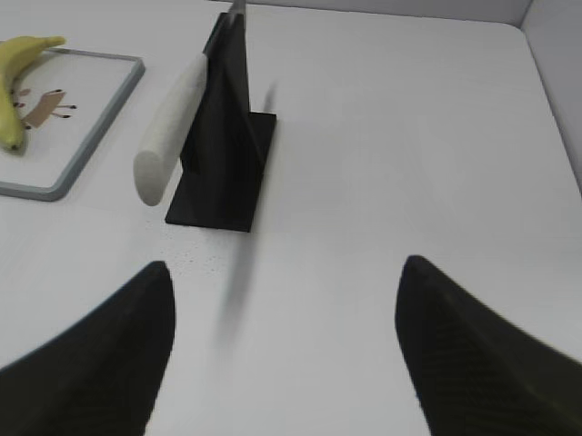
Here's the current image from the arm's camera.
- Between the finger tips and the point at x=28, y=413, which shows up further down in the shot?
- the point at x=28, y=413
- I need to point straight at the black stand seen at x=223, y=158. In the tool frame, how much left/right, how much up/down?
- 0.052 m to the left; 0.053 m down
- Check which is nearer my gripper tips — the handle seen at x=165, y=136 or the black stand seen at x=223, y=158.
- the handle
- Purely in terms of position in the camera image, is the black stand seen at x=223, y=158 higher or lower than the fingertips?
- higher
